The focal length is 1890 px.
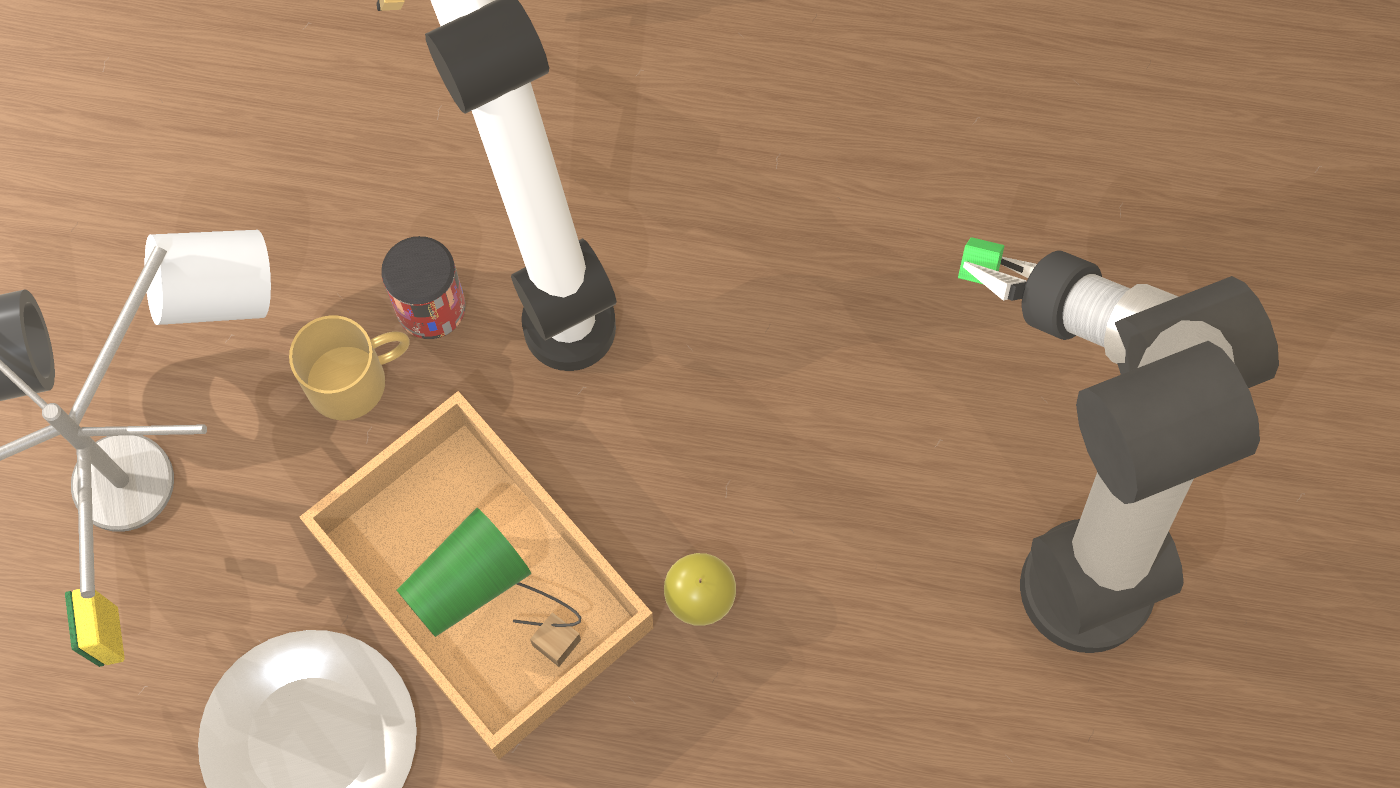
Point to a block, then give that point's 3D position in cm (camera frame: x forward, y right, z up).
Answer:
[555,640], at (186.4, -14.2, -24.3)

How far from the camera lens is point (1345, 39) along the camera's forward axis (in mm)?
2128

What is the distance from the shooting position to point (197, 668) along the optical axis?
1.889m

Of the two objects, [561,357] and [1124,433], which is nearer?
[1124,433]

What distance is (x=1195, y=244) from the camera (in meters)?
2.047

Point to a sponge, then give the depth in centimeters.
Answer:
[94, 628], 171.6 centimeters

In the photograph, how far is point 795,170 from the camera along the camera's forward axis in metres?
2.070

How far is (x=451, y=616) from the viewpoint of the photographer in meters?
1.829

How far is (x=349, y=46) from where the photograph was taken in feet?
6.929

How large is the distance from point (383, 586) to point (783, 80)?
708mm

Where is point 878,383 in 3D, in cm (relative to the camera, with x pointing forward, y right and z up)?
(199.2, 18.8, 1.1)

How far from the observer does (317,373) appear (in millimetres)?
1985

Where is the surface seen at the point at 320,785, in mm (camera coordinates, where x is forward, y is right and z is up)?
(1850, -371, -382)

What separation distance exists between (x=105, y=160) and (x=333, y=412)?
40.2 cm

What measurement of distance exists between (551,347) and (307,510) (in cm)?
30.1

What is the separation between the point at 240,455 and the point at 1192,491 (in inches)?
38.78

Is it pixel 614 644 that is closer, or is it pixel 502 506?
pixel 614 644

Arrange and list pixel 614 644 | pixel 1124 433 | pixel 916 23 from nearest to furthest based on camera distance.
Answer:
1. pixel 1124 433
2. pixel 614 644
3. pixel 916 23

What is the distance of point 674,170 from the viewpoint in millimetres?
2068
